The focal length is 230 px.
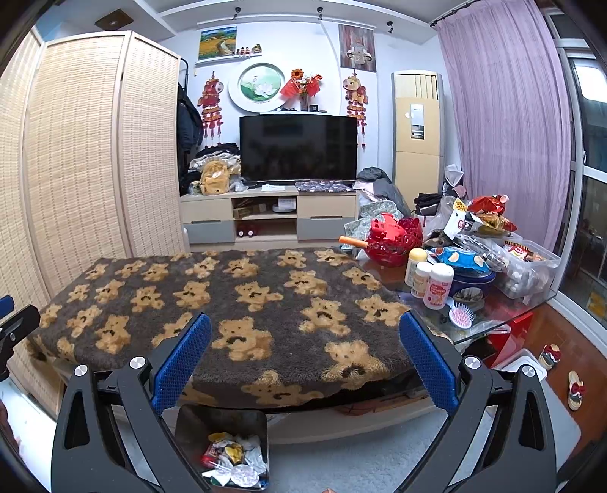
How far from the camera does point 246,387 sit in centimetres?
33.2

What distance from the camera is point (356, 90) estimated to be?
1.915 metres

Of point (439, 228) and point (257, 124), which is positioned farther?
point (257, 124)

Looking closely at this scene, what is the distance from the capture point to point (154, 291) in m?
0.544

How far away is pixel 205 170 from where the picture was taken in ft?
5.618

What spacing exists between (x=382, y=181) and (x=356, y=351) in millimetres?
1929

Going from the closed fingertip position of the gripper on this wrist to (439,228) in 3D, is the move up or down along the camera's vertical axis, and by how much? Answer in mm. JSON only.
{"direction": "up", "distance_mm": 108}

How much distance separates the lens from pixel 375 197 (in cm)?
193.9

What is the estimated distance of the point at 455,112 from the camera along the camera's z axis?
155.5 cm

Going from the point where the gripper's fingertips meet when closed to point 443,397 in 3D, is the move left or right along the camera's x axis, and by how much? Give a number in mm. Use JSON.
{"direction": "right", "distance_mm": 51}

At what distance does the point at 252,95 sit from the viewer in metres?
1.869

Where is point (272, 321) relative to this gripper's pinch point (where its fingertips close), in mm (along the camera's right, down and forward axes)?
(-64, 112, 334)

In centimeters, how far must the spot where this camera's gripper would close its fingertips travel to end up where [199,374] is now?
31.4

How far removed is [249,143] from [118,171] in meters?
1.358

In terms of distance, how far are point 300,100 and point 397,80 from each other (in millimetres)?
960

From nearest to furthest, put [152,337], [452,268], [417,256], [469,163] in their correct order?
[152,337] → [452,268] → [417,256] → [469,163]

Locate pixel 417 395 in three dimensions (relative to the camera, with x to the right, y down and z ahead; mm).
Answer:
(344, 438, 536)

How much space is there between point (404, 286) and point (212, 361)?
0.510 meters

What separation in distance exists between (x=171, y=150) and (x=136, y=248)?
2.001 feet

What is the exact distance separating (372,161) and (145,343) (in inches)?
92.98

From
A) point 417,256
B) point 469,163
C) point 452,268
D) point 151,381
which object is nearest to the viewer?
point 151,381

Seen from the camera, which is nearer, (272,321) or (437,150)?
(272,321)

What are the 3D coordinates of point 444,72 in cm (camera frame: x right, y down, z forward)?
(140.6, -176.8, 149.3)

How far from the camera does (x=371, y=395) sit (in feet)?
1.440

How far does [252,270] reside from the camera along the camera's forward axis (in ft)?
2.208

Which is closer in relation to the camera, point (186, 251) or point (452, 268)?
point (452, 268)

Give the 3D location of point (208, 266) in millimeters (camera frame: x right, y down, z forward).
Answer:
(-299, 56, 697)
